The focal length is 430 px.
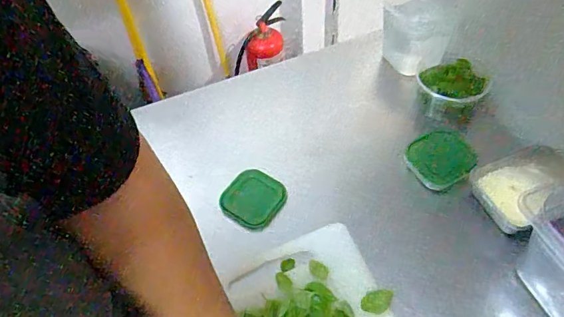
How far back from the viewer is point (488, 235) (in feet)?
1.91

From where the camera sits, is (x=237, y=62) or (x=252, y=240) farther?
(x=237, y=62)

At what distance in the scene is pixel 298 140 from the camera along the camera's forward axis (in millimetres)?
912

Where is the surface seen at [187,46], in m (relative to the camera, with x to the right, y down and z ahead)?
(-0.326, -0.386, 1.496)

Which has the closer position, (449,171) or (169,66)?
(449,171)

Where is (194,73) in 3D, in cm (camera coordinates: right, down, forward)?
(-31.9, -30.9, 157.4)

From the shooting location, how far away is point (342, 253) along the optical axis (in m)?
0.60

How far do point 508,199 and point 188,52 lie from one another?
1203mm

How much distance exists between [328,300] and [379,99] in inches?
16.93

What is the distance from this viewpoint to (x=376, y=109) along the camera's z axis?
2.749ft

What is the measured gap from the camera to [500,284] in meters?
0.56

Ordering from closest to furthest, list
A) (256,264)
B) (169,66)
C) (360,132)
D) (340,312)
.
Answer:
(340,312) → (256,264) → (360,132) → (169,66)

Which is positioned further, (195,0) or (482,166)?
(195,0)

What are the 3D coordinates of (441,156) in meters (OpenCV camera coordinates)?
(0.237, -0.002, 0.642)

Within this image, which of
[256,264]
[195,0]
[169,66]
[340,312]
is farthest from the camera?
[169,66]

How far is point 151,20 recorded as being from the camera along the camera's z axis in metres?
1.46

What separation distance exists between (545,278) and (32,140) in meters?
0.57

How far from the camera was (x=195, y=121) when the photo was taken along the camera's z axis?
91.5 cm

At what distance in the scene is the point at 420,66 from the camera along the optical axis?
781 millimetres

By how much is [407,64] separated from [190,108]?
0.45 metres

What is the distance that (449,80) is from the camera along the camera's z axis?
71.9cm

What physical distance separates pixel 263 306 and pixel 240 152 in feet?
1.45

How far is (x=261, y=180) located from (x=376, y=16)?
117.5 centimetres
